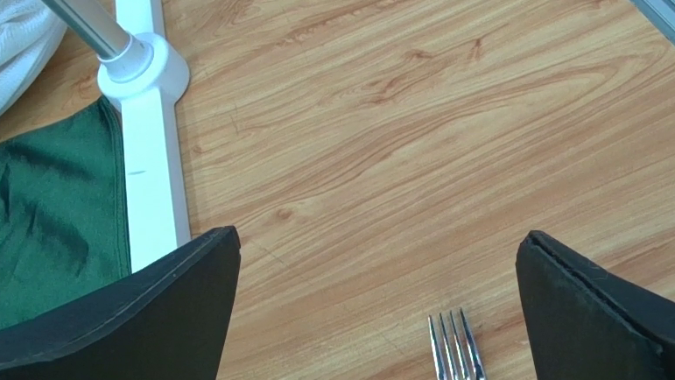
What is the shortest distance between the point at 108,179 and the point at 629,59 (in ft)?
1.13

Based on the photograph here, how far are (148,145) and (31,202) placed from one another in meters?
0.10

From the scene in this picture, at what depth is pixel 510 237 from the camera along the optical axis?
0.980 feet

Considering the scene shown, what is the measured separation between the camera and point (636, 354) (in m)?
0.08

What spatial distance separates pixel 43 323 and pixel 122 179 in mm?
308

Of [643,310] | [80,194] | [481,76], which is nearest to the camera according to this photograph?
[643,310]

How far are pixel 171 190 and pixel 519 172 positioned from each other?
207mm

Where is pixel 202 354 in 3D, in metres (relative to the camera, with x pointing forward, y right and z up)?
(0.126, -0.029, -0.036)

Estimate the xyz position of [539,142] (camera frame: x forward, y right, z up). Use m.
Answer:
(0.322, 0.119, 0.028)

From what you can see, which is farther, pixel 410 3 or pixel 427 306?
pixel 410 3

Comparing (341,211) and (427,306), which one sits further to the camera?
(341,211)

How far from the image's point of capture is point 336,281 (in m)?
0.31

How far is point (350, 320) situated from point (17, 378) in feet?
0.80

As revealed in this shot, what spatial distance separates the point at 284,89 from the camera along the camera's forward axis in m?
0.39

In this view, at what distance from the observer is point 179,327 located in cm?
11.3

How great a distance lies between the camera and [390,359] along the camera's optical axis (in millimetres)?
284

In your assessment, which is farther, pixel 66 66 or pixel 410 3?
pixel 66 66

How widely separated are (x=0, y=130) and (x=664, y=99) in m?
0.46

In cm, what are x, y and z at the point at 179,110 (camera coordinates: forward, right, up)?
(40.4, -11.0, 5.6)

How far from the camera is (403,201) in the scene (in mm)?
326

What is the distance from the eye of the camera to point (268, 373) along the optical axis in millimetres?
297

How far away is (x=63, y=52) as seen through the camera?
0.46 metres

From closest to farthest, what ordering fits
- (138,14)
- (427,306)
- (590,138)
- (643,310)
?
1. (643,310)
2. (427,306)
3. (590,138)
4. (138,14)
